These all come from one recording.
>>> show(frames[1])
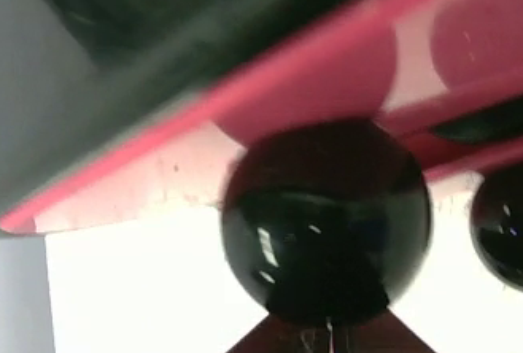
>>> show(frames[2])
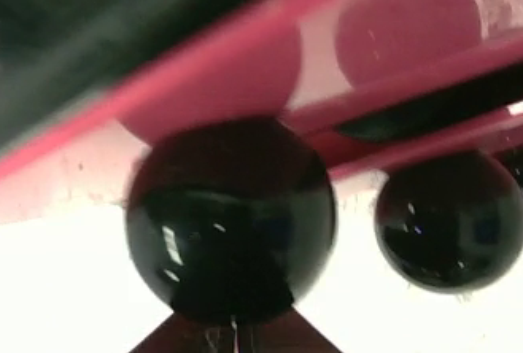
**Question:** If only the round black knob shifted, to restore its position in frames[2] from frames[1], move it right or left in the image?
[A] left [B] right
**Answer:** A

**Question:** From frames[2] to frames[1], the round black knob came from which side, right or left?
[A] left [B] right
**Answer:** A

